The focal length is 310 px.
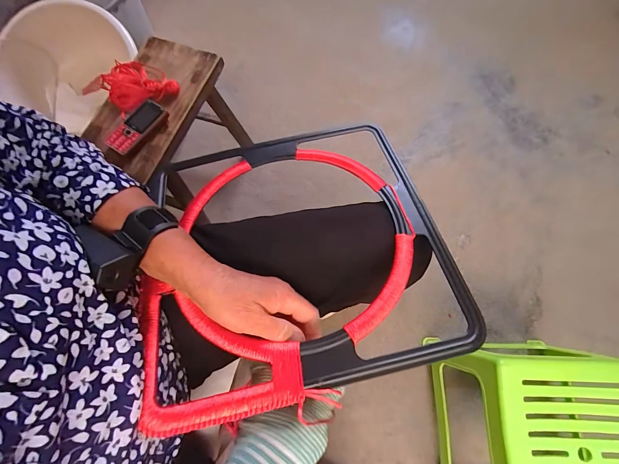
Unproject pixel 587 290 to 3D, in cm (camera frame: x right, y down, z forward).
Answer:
(76.8, 16.0, 84.8)

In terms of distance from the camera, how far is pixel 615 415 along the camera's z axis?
0.501m

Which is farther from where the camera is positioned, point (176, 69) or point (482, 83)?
point (482, 83)

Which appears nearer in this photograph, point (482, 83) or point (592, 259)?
point (592, 259)

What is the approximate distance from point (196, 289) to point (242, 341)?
0.224ft

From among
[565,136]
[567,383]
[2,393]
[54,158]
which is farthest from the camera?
[565,136]

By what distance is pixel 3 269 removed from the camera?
0.622 feet

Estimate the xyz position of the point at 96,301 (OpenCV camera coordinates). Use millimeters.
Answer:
(-170, 56, 245)

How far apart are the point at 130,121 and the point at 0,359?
58.5cm

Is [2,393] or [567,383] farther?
[567,383]

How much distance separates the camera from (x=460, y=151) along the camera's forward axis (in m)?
1.001

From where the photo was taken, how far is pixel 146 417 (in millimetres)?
265

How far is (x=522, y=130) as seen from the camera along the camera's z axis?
1019 millimetres

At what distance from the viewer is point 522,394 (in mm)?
510

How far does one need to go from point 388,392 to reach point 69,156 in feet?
2.628

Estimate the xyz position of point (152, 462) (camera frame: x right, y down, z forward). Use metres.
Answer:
(-0.142, 0.209, 0.279)

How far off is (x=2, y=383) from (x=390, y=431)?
775 millimetres

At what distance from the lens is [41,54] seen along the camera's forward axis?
0.860 m

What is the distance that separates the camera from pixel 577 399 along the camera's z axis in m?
0.510

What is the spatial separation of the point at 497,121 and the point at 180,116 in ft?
3.300

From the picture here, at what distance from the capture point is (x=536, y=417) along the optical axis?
1.655ft

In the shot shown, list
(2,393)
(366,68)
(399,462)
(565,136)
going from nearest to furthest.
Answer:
(2,393) → (399,462) → (565,136) → (366,68)

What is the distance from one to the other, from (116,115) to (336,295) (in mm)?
606
